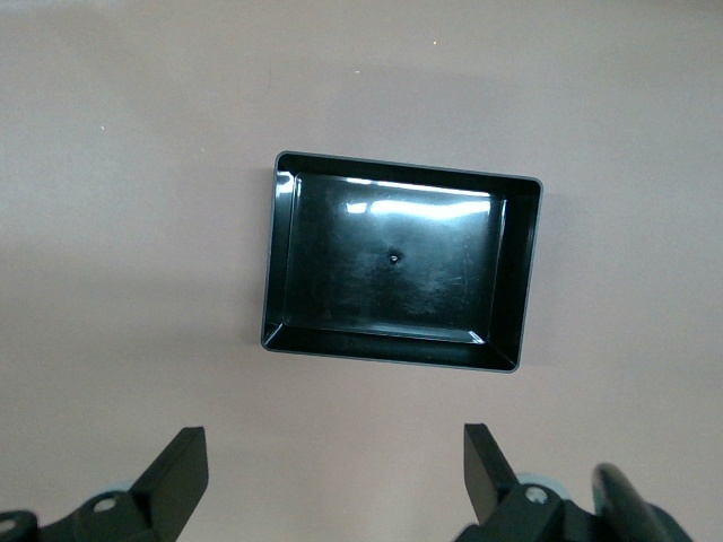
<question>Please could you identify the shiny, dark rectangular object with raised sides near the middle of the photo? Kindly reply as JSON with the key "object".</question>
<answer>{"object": "tray"}</answer>
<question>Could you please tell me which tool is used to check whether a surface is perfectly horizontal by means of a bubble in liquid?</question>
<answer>A spirit level</answer>
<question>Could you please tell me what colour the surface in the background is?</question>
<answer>Light greyish beige</answer>
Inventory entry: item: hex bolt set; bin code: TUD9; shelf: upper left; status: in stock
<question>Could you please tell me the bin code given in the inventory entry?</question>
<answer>TUD9</answer>
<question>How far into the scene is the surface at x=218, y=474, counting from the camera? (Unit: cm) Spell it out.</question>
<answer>Sixty-five centimetres.</answer>
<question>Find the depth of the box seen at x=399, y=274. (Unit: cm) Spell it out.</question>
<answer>Sixty-three centimetres.</answer>
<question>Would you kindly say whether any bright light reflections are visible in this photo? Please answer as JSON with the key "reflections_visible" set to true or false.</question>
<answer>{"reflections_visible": true}</answer>
